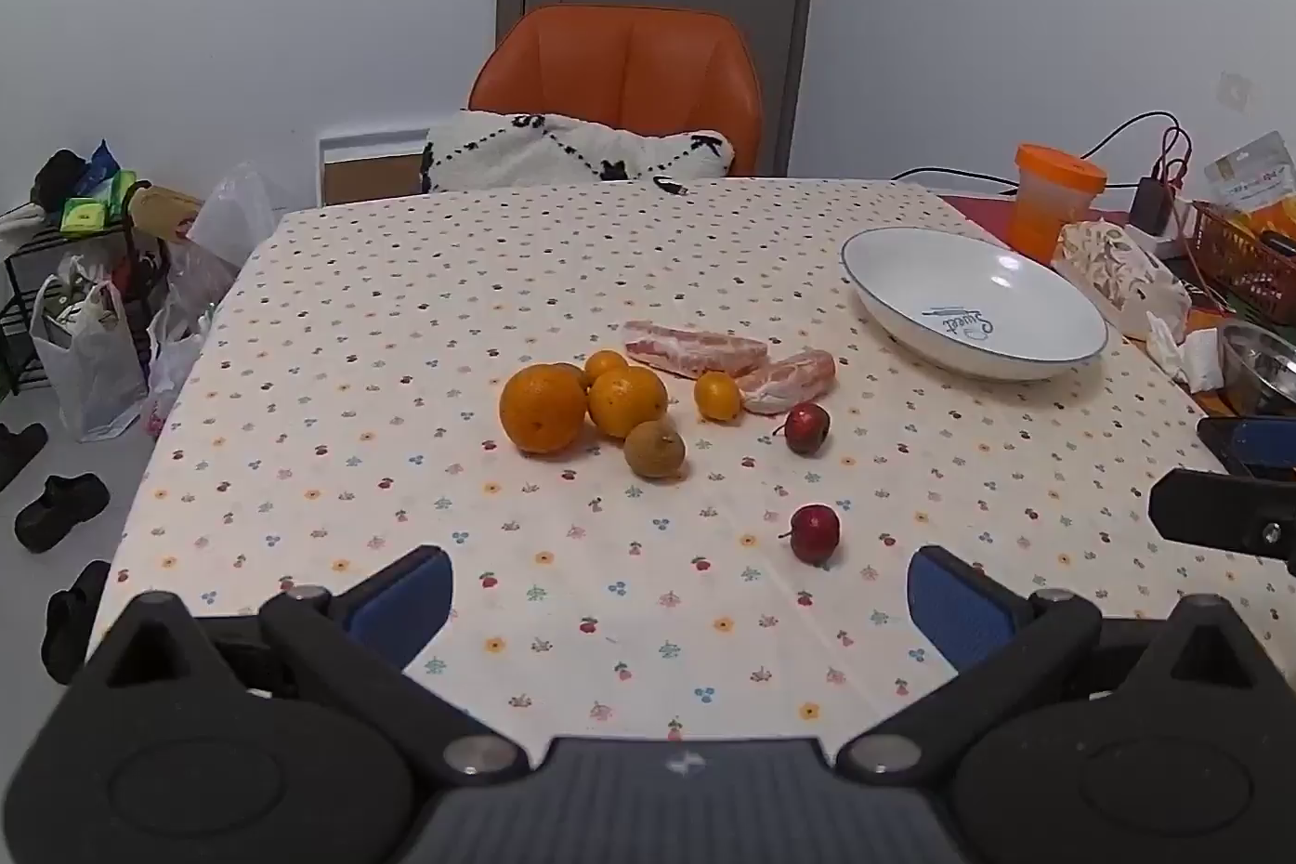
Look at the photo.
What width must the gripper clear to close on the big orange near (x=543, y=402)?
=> 4.1 cm
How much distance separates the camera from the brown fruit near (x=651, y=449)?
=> 31.6 cm
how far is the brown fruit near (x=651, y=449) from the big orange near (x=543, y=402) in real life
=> 5.5 cm
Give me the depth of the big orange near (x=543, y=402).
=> 31.6 cm
